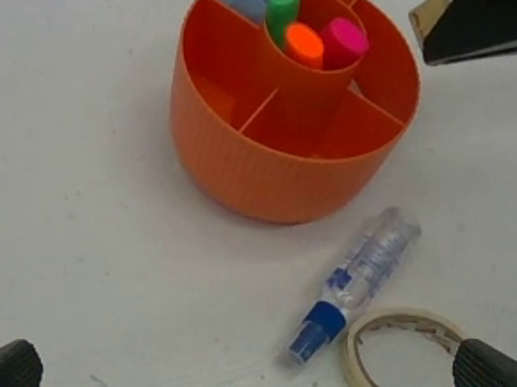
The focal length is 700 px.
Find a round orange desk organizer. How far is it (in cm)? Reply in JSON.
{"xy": [284, 166], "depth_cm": 39.0}
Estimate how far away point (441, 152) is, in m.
0.54
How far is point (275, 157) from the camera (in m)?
0.38
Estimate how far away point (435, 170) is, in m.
0.53
